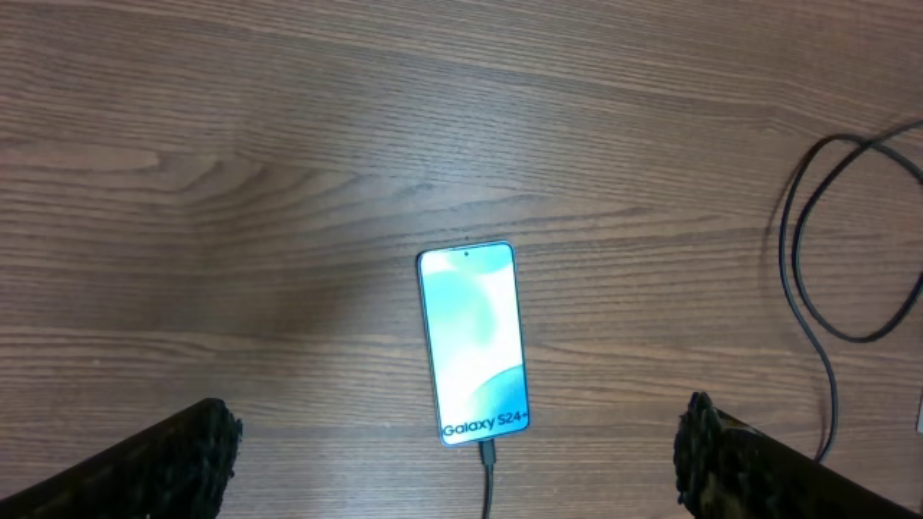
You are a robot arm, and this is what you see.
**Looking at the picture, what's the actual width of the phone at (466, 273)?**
7.4 centimeters

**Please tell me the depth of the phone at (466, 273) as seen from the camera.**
36.1 centimeters

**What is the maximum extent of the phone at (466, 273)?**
15.7 centimeters

